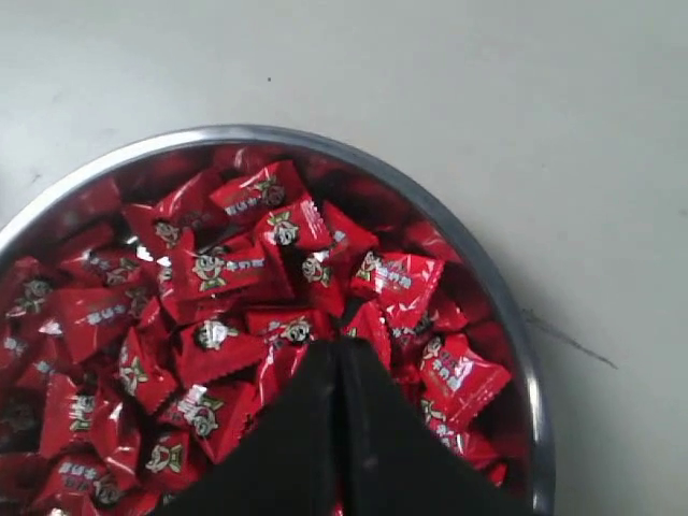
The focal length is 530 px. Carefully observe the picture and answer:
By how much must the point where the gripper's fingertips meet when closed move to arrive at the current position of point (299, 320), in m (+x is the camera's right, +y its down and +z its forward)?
(-0.016, 0.001, 0.085)

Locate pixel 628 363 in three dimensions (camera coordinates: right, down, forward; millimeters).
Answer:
(115, 52, 214)

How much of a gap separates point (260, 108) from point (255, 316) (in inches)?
4.20

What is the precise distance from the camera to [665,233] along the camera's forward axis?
0.226 meters

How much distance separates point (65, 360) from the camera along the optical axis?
0.684 feet

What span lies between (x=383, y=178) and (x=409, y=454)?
14.2cm

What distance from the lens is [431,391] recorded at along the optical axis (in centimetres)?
20.1

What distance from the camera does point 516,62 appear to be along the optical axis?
0.831 ft

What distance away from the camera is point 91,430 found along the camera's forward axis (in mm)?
185

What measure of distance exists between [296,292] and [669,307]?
6.06 inches

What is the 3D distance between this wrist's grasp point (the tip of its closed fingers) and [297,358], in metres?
0.079

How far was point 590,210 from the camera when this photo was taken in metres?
0.232

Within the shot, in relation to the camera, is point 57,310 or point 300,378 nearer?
point 300,378

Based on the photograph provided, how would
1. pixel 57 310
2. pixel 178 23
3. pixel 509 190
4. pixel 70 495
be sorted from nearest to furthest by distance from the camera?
pixel 70 495
pixel 57 310
pixel 509 190
pixel 178 23

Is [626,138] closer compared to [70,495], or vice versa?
[70,495]

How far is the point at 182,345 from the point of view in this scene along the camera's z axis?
20.1 centimetres

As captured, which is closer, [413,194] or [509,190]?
[413,194]

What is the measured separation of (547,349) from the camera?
21.9cm

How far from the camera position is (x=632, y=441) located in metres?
0.207

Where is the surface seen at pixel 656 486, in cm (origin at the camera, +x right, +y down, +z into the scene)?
(11.9, 9.6, 20.3)

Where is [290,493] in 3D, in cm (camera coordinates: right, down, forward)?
(-0.6, 3.0, 6.2)

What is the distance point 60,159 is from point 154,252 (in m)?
0.075

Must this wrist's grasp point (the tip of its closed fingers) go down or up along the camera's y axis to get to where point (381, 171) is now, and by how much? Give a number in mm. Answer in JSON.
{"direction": "up", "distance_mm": 57}

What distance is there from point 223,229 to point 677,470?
206mm

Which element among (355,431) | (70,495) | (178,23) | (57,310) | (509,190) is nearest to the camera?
(355,431)

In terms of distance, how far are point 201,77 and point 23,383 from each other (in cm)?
15.9

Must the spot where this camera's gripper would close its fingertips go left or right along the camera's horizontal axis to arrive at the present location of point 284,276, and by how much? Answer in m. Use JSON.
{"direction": "left", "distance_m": 0.023}
